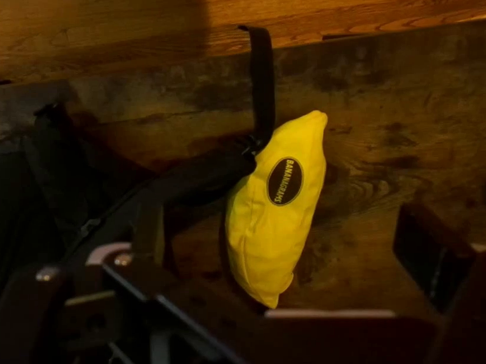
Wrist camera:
<question>Would the yellow cloth pouch at (275, 194) go between two walls 3 cm apart?
1: No
2: Yes</question>
<answer>1</answer>
<question>Determine the length of the yellow cloth pouch at (275, 194).
1: 38.9 cm
2: 18.2 cm</question>
<answer>2</answer>
<question>distance from camera to the yellow cloth pouch at (275, 194)?
1: 40.8 cm
2: 26.7 cm</question>
<answer>1</answer>
